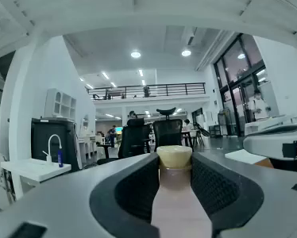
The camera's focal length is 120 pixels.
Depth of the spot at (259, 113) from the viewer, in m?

2.274 m.

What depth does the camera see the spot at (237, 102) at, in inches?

183.4 in.

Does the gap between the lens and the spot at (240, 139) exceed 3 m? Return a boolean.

True

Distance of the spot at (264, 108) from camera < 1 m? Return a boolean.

False

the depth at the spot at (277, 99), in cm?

228.3 cm.

